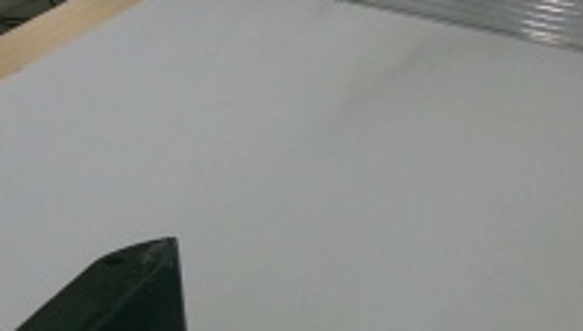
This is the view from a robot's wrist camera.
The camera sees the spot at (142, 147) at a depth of 0.338m.
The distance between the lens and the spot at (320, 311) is 0.236m.
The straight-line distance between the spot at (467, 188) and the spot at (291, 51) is 0.162m.
